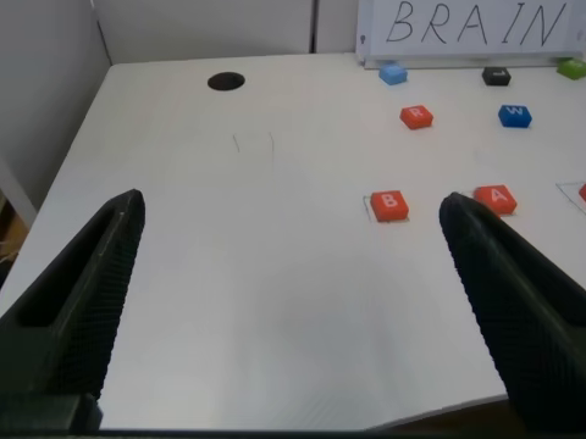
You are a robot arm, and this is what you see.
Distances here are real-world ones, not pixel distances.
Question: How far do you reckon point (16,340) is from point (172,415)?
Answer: 24.4 centimetres

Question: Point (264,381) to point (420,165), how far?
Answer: 31.2 centimetres

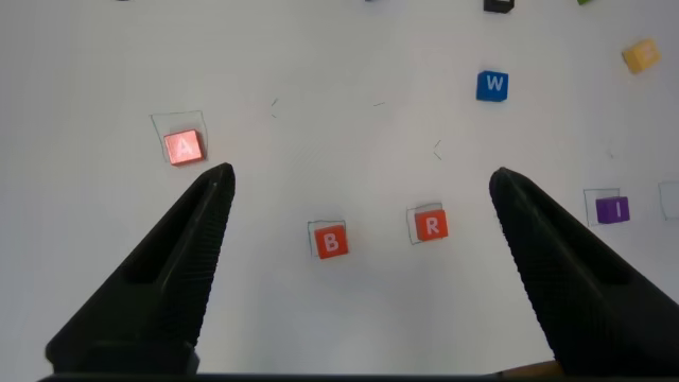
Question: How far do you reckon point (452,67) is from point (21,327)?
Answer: 51.1 centimetres

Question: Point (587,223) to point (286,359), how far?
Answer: 39.0 centimetres

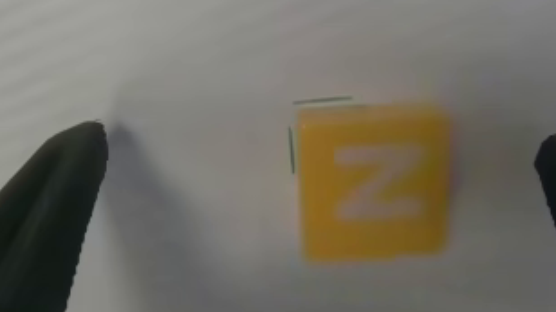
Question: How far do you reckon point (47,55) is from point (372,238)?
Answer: 7.9 centimetres

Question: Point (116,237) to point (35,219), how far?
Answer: 4.3 centimetres

